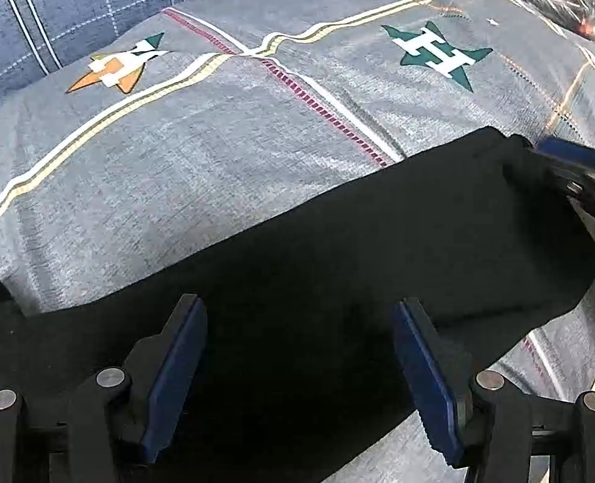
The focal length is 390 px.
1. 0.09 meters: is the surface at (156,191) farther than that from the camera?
Yep.
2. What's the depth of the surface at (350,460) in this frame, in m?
0.149 meters.
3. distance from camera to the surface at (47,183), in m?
0.200 meters.
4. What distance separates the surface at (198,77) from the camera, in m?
0.254 meters.
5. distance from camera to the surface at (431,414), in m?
0.081 meters.
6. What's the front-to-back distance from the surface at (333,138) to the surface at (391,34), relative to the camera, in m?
0.074 meters.
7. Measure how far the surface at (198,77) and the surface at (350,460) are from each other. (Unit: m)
0.257 meters.
